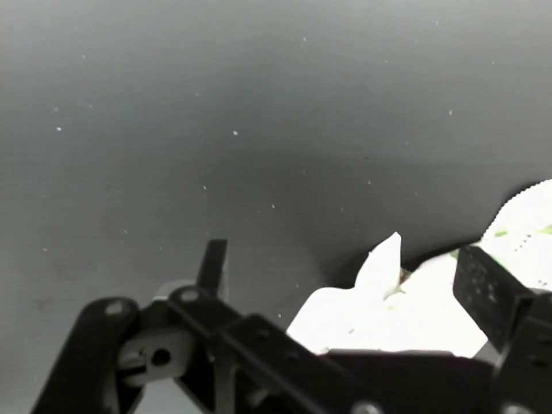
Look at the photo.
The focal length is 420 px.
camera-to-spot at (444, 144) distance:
29.7 centimetres
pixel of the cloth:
(383, 322)
